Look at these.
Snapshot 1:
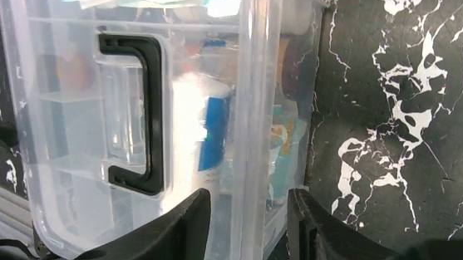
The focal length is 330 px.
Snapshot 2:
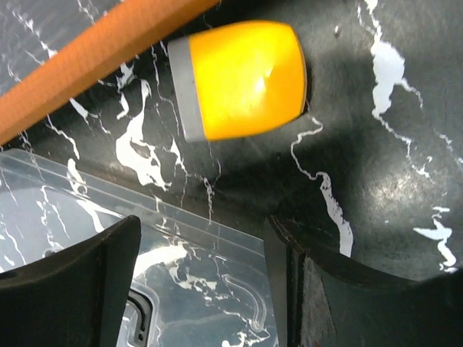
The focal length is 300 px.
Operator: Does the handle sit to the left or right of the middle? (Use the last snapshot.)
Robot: left
